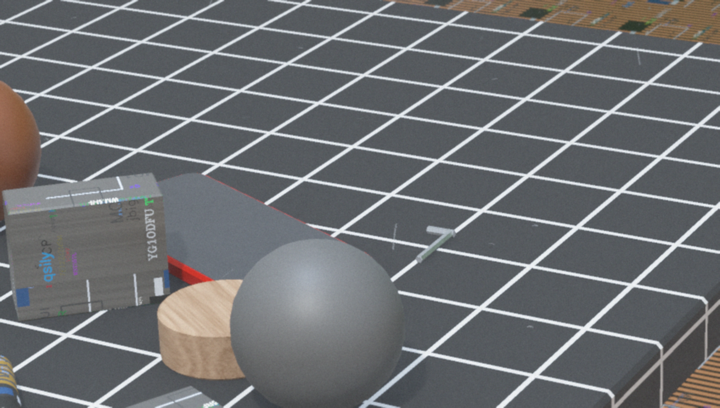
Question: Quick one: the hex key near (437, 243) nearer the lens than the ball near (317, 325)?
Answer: Nope.

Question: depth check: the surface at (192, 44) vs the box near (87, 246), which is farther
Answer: The surface at (192, 44).

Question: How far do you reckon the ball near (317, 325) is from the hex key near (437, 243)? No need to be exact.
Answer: 190 mm.

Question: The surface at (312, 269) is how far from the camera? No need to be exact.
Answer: 898 mm.

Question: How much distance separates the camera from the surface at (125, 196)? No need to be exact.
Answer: 1010 mm.

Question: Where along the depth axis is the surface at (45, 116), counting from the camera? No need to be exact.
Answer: 1252 mm.

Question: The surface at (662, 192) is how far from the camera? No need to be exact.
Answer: 1123 mm.

